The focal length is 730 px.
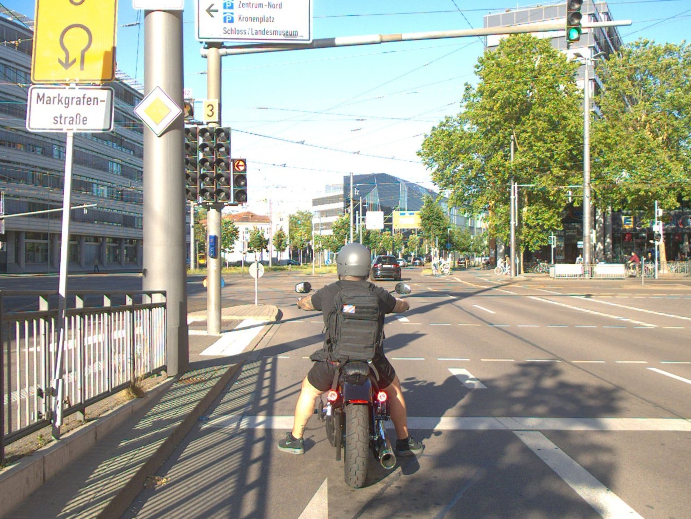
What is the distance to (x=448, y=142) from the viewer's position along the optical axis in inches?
2575

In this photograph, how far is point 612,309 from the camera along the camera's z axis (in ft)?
72.7

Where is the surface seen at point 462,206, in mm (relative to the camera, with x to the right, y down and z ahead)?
(10969, -4717, 68182)

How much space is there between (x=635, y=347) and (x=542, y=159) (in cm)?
5139

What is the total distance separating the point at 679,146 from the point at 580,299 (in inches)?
1816

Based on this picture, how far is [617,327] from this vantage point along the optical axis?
54.8ft

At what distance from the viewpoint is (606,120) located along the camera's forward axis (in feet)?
222

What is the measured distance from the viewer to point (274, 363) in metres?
10.4

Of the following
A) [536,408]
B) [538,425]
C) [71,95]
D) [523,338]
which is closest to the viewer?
[71,95]

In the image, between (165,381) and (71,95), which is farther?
(165,381)

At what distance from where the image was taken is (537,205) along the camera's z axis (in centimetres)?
6484

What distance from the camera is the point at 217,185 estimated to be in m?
13.8

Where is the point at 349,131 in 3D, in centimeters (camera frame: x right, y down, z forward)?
(15, -444, 2642)

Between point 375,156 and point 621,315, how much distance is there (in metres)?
13.6

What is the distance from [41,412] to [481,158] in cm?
5947

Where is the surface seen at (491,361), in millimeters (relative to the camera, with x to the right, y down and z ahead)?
(2162, 1440, 10750)

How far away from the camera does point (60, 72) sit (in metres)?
5.22

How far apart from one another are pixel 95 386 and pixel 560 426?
4095mm

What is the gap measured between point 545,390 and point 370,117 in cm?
1551

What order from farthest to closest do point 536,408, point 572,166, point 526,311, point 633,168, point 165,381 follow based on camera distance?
point 572,166 → point 633,168 → point 526,311 → point 165,381 → point 536,408

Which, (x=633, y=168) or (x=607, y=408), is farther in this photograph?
(x=633, y=168)

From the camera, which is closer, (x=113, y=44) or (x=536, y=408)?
(x=113, y=44)

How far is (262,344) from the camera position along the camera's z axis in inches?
492
